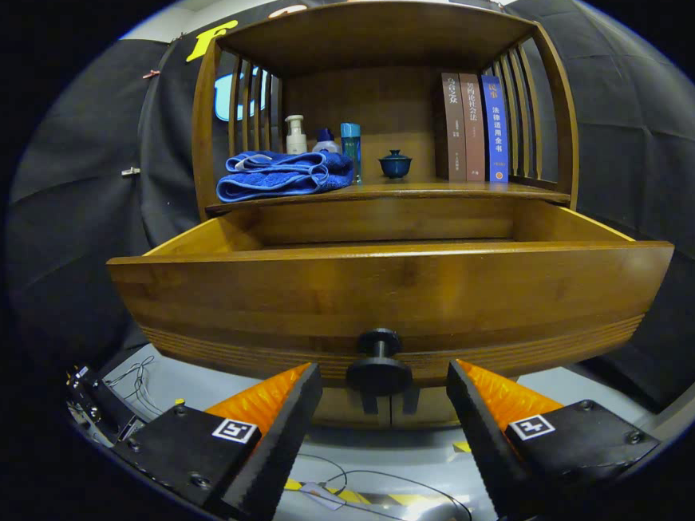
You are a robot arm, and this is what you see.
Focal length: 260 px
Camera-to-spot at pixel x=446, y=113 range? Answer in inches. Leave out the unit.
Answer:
15.0
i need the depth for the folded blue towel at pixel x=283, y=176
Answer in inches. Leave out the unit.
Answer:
12.4
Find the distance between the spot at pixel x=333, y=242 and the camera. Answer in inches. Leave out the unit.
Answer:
16.0
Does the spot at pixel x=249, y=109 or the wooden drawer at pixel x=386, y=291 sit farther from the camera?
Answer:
spot at pixel x=249, y=109
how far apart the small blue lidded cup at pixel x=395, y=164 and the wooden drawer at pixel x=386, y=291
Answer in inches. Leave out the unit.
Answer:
16.6
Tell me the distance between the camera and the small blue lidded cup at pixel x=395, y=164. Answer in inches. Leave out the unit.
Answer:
18.9
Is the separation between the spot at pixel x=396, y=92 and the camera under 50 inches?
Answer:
yes
